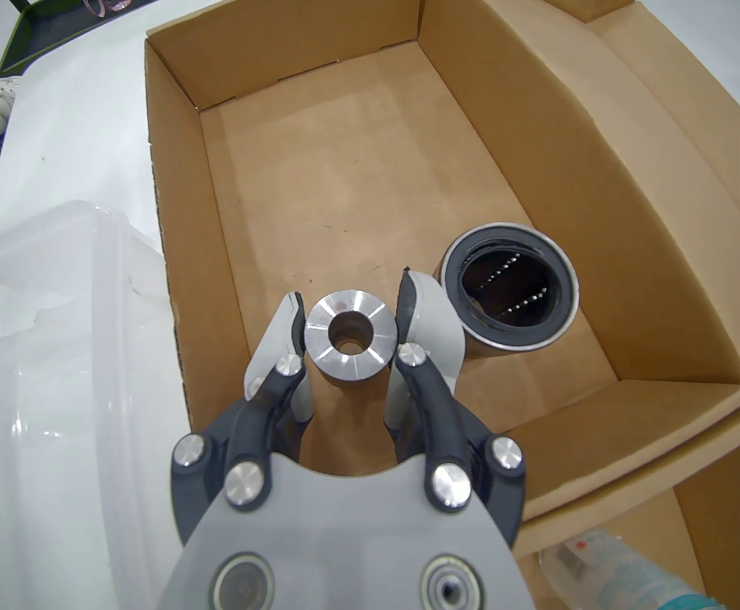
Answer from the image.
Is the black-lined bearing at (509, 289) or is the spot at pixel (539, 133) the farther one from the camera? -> spot at pixel (539, 133)
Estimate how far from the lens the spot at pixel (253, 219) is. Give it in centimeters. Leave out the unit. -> 19.8
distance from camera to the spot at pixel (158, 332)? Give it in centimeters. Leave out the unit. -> 10.2
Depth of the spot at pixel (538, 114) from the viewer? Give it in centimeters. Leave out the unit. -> 14.8
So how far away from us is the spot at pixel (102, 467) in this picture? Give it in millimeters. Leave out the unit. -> 71
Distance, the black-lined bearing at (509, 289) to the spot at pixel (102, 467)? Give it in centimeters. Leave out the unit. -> 15.8
